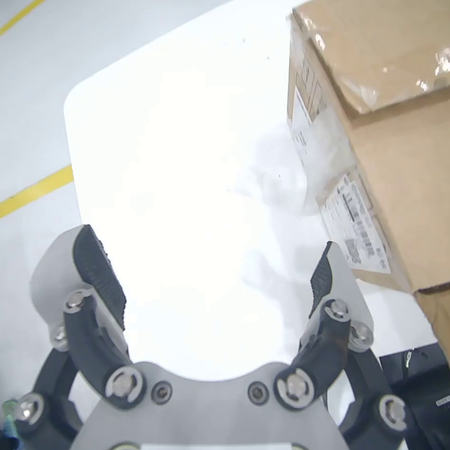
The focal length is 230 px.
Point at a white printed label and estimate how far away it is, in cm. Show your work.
Position in the image: (346, 215)
Endpoints: (333, 188), (370, 271)
Span in the image = √((370 - 333)² + (271 - 188)²) = 91 px
Real span ≈ 8.6 cm
Distance from the camera = focal length × real span / span in the image = 230 × 8.6 / 91 = 21.7 cm
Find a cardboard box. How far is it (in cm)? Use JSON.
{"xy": [407, 113], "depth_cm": 14.7}
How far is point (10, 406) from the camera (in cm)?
112.3
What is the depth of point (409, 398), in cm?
53.3
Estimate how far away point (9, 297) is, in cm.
122.4
